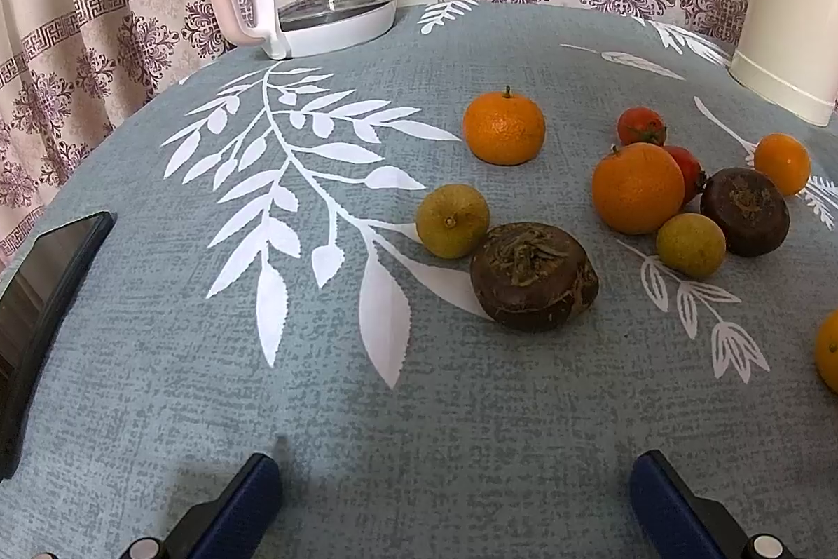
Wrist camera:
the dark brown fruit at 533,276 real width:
1.5 inches
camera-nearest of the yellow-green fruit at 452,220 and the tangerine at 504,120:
the yellow-green fruit
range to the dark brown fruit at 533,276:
5.0 inches
